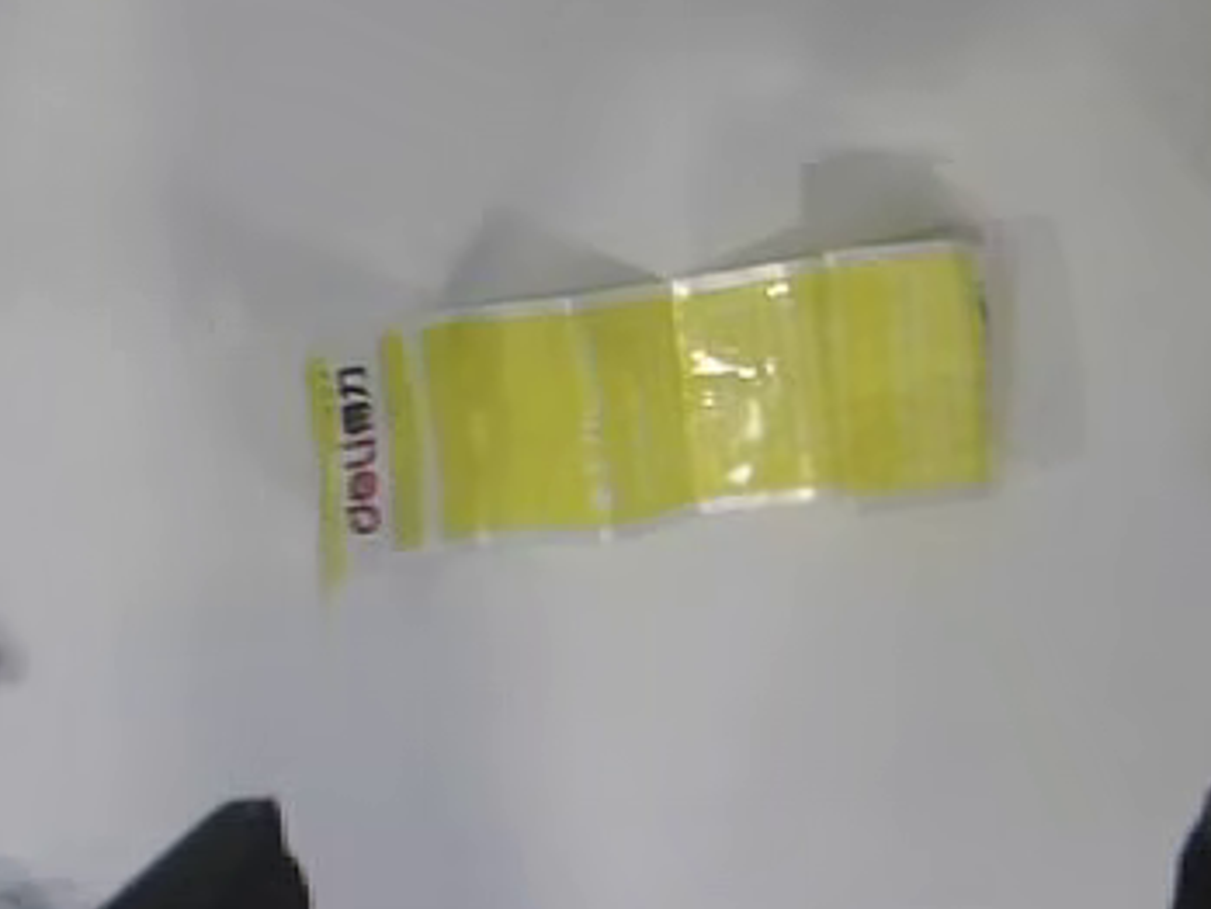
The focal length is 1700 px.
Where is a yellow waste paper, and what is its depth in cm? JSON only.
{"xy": [817, 376], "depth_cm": 26.0}
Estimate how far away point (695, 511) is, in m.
0.275
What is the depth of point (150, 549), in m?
0.266
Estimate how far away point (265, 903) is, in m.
0.105
